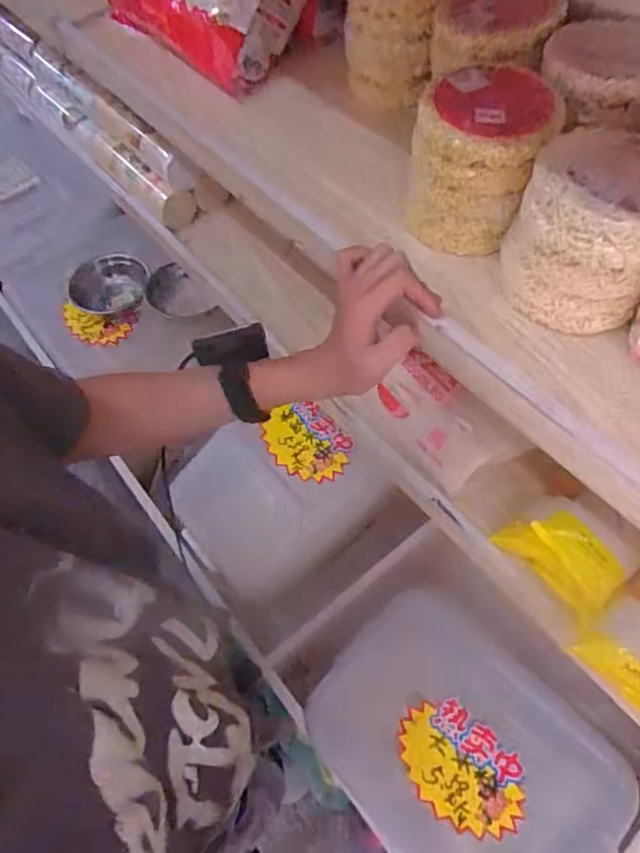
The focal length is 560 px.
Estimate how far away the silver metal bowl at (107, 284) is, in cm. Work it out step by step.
Edge pixels: (67, 282), (147, 282)
Real size ≈ 13.7 cm
Apparent size = 147 − 67 = 80 px
Distance = focal length × real size / apparent size = 560 × 13.7 / 80 = 95.9 cm
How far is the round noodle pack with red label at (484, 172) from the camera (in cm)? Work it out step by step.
Edge pixels: (484, 66), (484, 256)
Real size ≈ 16.0 cm
Apparent size = 256 − 66 = 190 px
Distance = focal length × real size / apparent size = 560 × 16.0 / 190 = 47.2 cm
